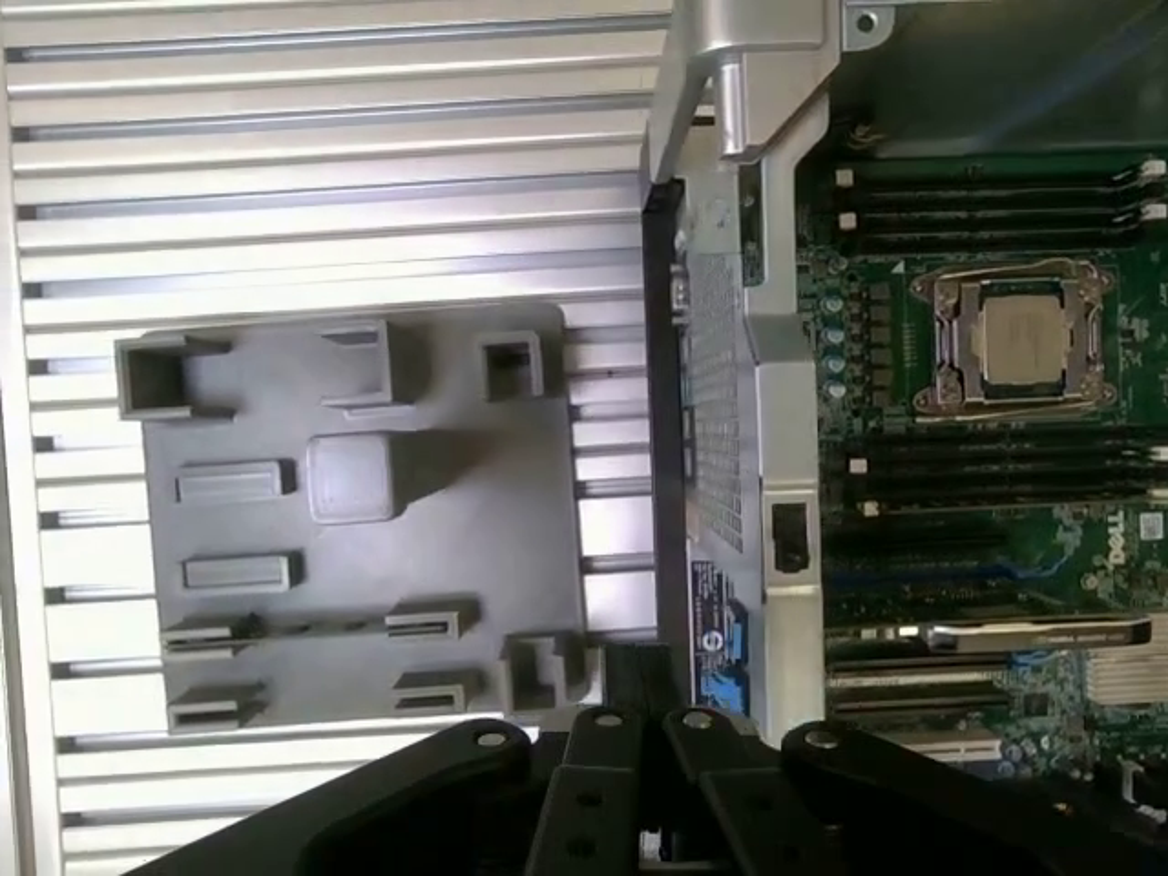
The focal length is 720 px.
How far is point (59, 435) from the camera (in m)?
0.375
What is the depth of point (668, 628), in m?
0.361
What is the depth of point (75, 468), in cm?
37.4
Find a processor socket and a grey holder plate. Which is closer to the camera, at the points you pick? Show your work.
Processor socket: at (1019, 327), depth ≈ 34.4 cm
Grey holder plate: at (362, 506), depth ≈ 22.8 cm
Comparison: 22.8 < 34.4
Closer: grey holder plate
